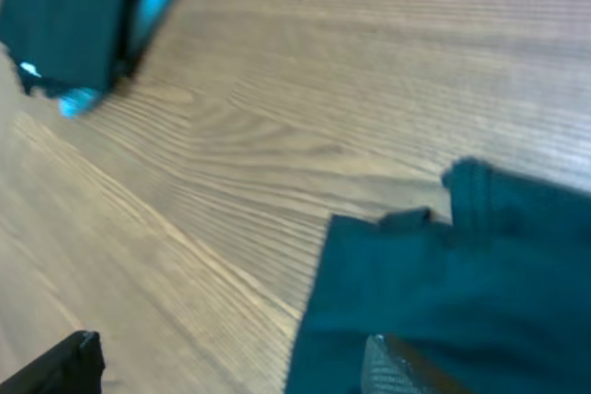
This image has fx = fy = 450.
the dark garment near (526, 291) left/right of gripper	right
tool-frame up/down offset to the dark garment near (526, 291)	down by 0.045 meters
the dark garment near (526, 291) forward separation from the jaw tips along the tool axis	0.083 meters
